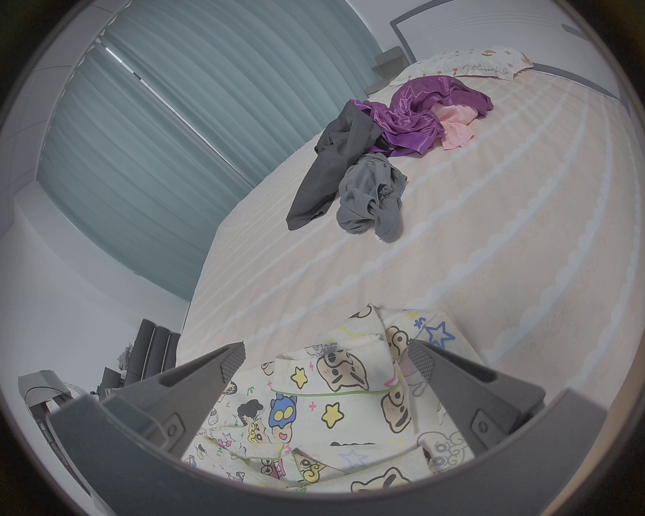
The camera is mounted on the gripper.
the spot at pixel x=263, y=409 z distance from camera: 18.2 cm.
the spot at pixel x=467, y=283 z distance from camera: 13.6 cm.
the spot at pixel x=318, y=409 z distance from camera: 12.9 cm.
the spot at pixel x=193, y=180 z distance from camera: 117.4 cm.
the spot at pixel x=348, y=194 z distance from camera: 23.7 cm.
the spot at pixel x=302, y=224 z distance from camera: 38.7 cm.
